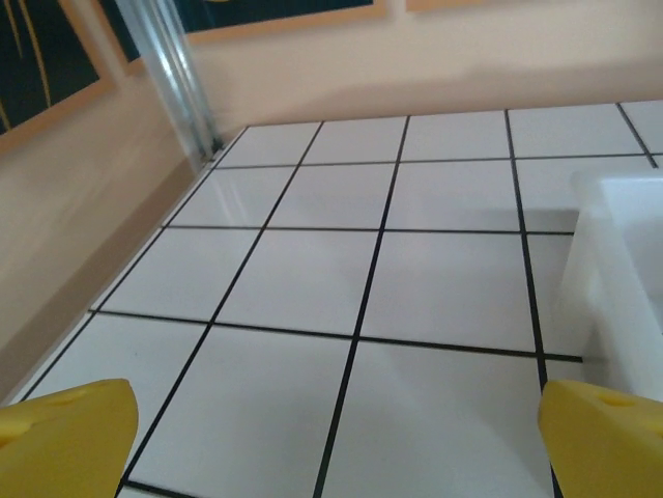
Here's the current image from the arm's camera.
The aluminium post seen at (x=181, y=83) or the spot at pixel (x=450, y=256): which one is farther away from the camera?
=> The aluminium post seen at (x=181, y=83)
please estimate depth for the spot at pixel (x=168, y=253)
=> About 34.3 cm
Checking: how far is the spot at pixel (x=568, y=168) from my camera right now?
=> About 32.9 cm
